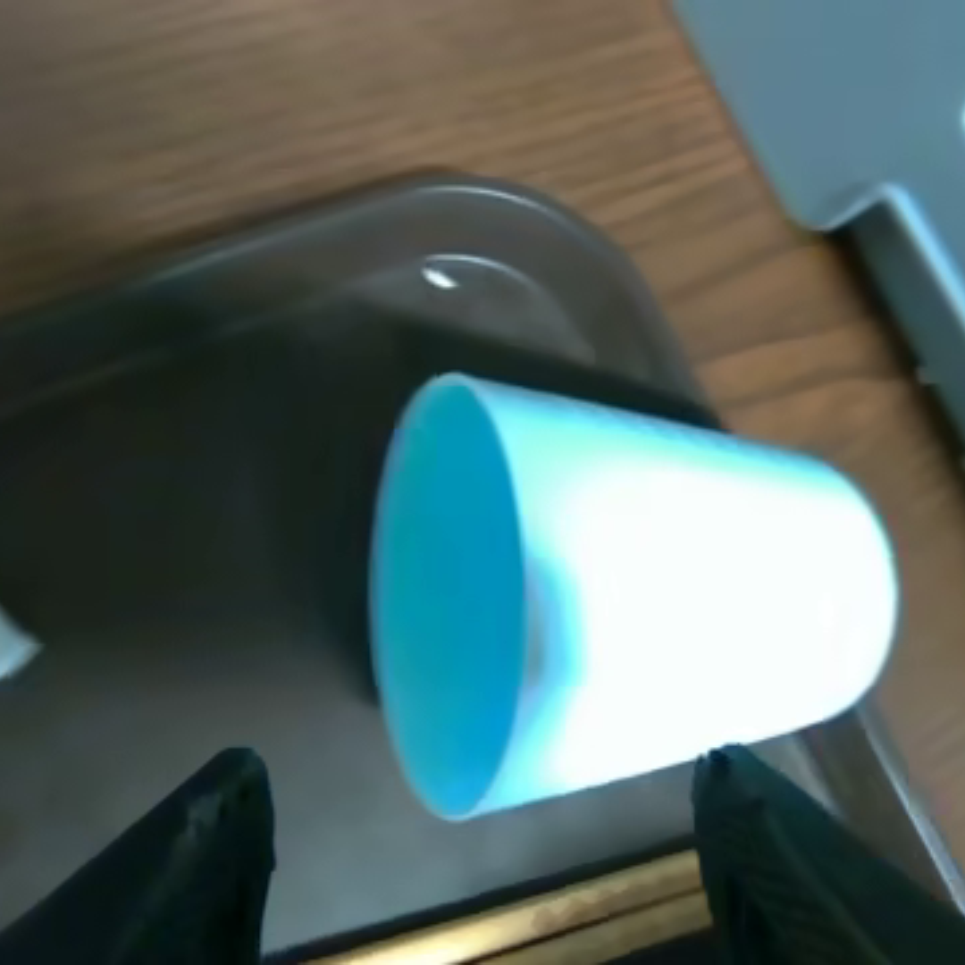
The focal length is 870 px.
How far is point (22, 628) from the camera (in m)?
0.171
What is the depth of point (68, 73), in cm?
20.2
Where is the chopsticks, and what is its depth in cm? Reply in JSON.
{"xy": [558, 910], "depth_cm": 18.4}
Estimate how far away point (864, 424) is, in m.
0.243
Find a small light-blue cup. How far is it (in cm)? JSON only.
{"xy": [628, 631], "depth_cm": 13.1}
